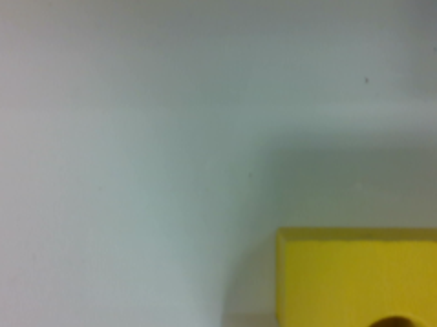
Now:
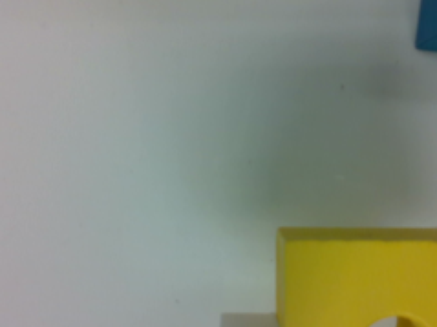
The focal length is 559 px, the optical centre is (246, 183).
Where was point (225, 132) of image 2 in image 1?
[221, 138]
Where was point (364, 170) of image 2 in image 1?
[394, 185]
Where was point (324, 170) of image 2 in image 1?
[344, 185]
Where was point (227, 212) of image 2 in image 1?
[224, 238]
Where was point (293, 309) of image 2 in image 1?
moved
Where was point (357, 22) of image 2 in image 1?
[385, 1]
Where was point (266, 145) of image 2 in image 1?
[272, 154]
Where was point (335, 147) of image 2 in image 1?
[358, 156]
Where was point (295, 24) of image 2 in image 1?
[308, 3]
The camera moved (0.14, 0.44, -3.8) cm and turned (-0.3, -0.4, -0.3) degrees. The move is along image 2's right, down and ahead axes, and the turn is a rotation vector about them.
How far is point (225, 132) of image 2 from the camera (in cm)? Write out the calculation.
Match in image 1: (221, 138)
Lens distortion: small
Corrected for the turn = (221, 138) rotated by (0.3, 0.4, 0.3) degrees = (225, 135)
Shift in y = 135 - 132 = 3 px, too small to triangulate
Depth ≈ 19.1 cm
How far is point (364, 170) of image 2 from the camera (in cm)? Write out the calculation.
Match in image 1: (394, 185)
Lens distortion: small
Corrected for the turn = (394, 185) rotated by (0.3, 0.4, 0.3) degrees = (398, 183)
Shift in x = 398 - 364 = 34 px
Pixels from centre = 398 - 246 = 152 px
Depth = (focal length · move right - pixels from centre · move ahead) / shift = (559 · 0.14 - 152 · (-3.8)) / 34 = (78.26 - (-577.6)) / 34 = 655.86 / 34 = 19.3 cm
